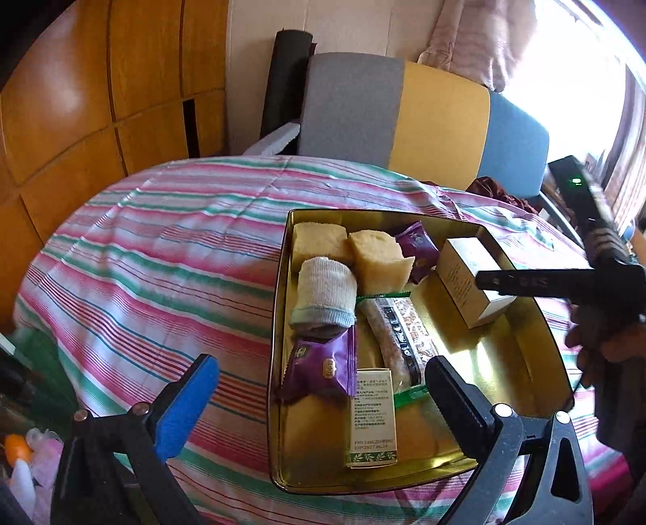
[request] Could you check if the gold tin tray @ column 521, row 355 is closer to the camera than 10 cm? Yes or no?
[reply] no
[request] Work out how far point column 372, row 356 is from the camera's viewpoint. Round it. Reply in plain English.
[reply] Looks like 21 cm.
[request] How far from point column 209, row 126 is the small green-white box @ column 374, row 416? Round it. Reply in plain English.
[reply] Approximately 129 cm.
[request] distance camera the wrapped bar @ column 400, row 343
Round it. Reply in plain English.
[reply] Approximately 19 cm.
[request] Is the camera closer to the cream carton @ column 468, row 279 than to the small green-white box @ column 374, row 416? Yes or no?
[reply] no
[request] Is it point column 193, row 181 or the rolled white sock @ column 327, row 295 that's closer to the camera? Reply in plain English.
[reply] Going with the rolled white sock @ column 327, row 295.
